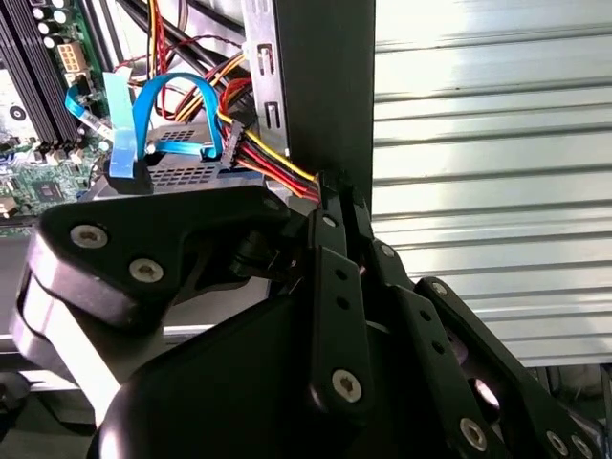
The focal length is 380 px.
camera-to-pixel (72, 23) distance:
28cm
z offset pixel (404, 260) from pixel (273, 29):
28cm
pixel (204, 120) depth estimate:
32cm
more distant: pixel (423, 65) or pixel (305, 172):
Pixel (423, 65)
